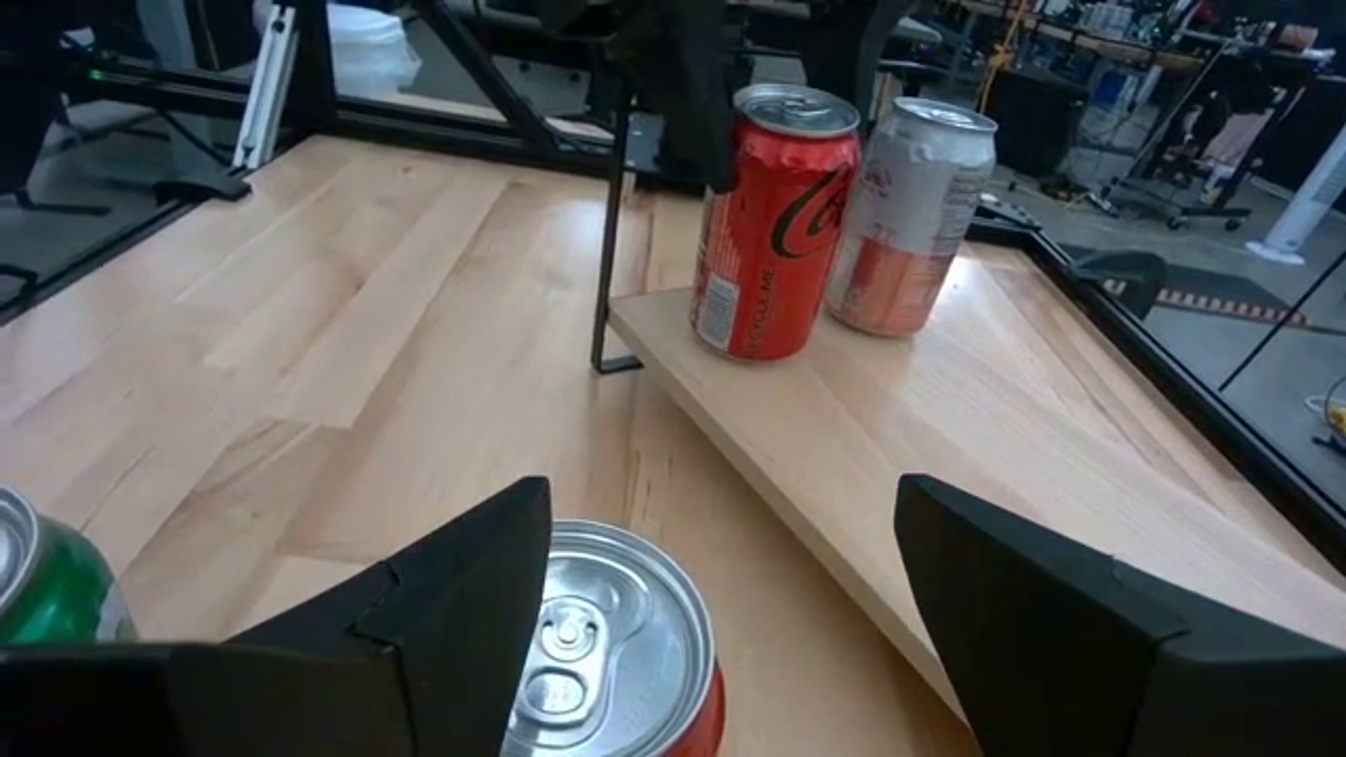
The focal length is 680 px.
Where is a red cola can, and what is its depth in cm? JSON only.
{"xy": [777, 219], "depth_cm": 30.8}
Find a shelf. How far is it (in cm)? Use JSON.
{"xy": [884, 423], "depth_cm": 33.3}
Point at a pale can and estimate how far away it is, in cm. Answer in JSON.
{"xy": [909, 217], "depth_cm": 36.0}
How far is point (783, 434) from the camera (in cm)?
31.3
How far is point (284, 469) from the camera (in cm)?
30.6
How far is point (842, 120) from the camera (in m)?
0.305
